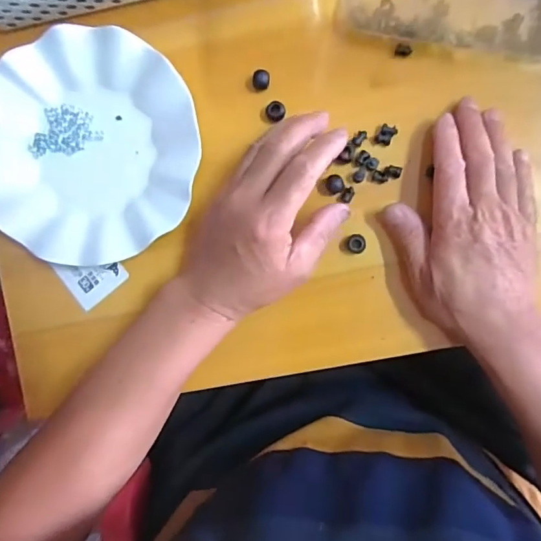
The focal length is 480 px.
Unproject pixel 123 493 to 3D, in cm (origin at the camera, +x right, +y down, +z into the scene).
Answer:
(-13.1, 19.9, 43.1)

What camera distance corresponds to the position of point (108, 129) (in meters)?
0.400

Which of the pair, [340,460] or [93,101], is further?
[93,101]

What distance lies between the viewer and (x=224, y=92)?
390 millimetres

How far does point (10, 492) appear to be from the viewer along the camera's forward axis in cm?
31.9

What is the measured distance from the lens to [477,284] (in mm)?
331

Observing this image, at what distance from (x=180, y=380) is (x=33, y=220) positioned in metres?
0.184

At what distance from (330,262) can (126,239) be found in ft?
0.539

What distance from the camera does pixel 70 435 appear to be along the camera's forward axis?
33.4 cm

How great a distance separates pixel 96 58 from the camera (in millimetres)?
385

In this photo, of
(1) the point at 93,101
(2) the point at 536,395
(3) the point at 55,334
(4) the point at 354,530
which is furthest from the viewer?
(3) the point at 55,334

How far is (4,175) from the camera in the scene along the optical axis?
0.399m

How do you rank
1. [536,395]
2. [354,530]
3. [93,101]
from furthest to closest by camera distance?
[93,101]
[536,395]
[354,530]

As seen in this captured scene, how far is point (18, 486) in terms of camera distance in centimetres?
32.0

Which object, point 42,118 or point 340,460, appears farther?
point 42,118

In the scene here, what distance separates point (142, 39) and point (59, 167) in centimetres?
12.5

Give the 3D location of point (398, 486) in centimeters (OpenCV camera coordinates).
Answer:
(8.3, 14.0, 31.3)

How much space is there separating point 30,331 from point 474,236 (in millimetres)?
375

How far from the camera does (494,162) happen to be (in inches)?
13.66

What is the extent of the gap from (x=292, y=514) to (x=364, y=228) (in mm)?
211

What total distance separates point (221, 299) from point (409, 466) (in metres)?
0.174

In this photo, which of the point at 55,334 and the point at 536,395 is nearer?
the point at 536,395

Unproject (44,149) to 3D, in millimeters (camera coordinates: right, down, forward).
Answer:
(-189, -101, 404)
